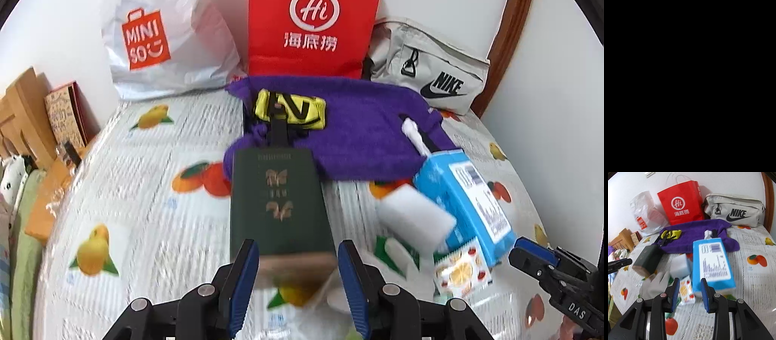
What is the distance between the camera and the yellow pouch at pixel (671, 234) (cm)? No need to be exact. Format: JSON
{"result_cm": 40}
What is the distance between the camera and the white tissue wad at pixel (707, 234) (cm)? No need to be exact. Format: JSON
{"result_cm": 30}
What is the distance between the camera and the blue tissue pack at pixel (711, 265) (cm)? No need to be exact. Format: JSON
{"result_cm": 17}
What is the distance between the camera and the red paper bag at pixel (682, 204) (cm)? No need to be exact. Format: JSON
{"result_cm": 38}
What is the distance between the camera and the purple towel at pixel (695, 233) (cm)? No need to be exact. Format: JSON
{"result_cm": 39}
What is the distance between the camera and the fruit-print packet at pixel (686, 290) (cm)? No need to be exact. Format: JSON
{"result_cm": 17}
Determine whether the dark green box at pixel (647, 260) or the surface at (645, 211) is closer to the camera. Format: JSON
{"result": "dark green box at pixel (647, 260)"}
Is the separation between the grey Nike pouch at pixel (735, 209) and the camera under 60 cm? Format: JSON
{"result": true}
